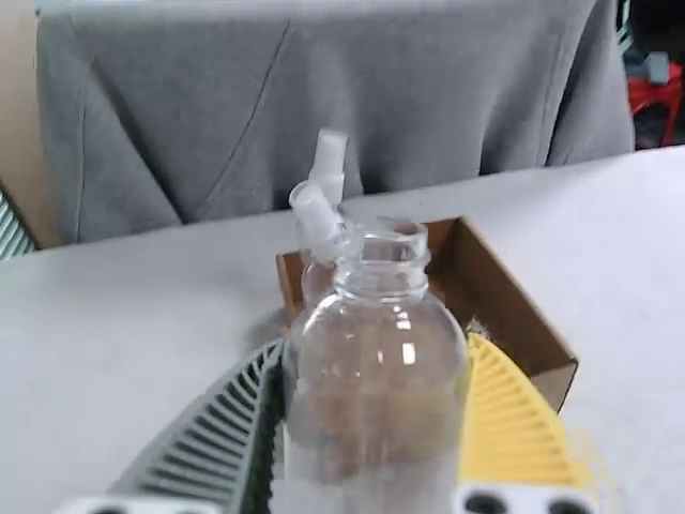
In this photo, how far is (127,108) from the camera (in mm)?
443

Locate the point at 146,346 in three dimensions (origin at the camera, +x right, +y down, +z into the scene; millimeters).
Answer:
(-151, 72, 386)

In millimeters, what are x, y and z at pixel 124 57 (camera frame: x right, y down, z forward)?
(-177, -166, 408)

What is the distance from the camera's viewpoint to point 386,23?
1.384 ft

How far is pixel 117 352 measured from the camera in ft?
1.258

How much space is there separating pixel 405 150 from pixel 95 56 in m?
0.310

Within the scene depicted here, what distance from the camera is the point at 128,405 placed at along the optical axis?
0.349m

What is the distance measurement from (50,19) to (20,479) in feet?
1.123

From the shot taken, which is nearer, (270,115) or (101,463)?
(101,463)

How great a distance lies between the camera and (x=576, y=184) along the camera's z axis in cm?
51.6

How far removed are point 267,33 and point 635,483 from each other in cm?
41.8

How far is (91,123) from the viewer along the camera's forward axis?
44.1cm

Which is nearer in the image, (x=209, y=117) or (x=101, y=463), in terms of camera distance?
(x=101, y=463)

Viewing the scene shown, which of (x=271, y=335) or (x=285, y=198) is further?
(x=285, y=198)

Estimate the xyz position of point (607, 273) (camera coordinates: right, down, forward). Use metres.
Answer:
(0.232, 0.015, 0.415)

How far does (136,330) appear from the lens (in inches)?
15.72

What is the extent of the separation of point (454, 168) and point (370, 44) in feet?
0.612

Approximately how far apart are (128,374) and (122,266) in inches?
5.13

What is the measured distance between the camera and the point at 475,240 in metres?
0.396

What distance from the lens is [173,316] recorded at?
410 mm

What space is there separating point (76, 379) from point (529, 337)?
33.3cm
